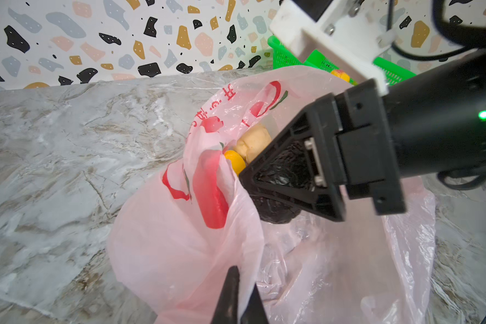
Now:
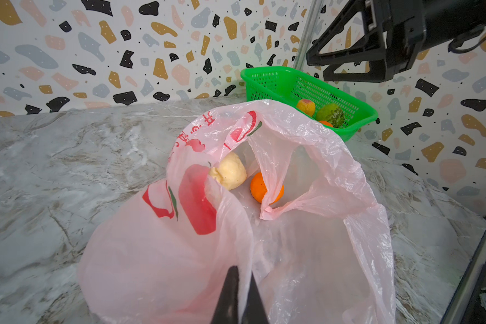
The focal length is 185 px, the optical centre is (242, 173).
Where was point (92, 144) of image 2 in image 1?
[120, 115]
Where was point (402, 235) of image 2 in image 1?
[446, 219]
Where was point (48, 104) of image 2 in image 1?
[78, 75]
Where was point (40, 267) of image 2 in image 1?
[79, 225]
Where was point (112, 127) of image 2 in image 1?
[138, 98]
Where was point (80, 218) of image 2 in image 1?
[112, 183]
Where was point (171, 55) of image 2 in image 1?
[194, 22]
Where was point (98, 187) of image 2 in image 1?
[127, 155]
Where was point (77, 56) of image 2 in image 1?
[103, 24]
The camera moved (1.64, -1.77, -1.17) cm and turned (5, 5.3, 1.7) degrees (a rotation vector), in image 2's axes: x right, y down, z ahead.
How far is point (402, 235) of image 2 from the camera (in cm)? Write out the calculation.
Match in image 1: (446, 219)
Lens distortion: small, but non-square pixels can throw off triangulation
Depth by eye ≈ 36.0 cm
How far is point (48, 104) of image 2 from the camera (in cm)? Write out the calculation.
Match in image 1: (78, 75)
Lens distortion: small, but non-square pixels can throw off triangulation
Depth by eye ≈ 45.5 cm
